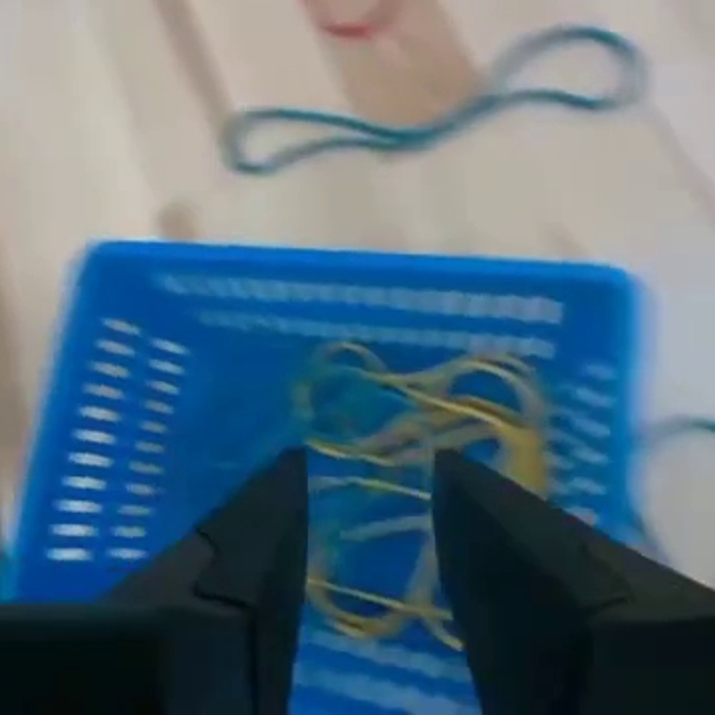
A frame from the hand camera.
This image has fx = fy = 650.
Straight-line range from the fingertips to the blue bin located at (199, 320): 0.126 meters.
